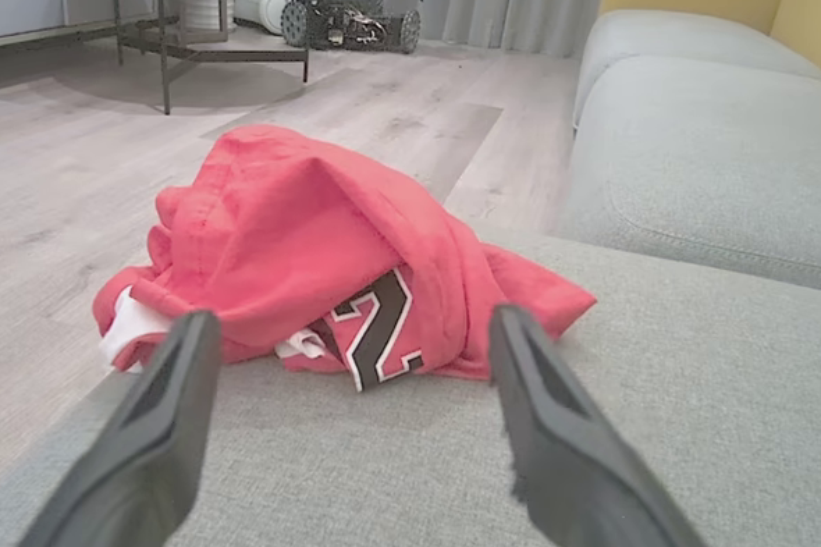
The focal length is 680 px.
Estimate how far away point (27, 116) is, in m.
1.954
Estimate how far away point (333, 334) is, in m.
0.338
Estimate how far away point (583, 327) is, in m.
0.400
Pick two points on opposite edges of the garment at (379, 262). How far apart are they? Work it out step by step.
Actual size: about 23.9 cm
Endpoints: (147, 243), (569, 279)
Size in pixels = sqrt((569 - 147)^2 + (279 - 243)^2) = 424 px
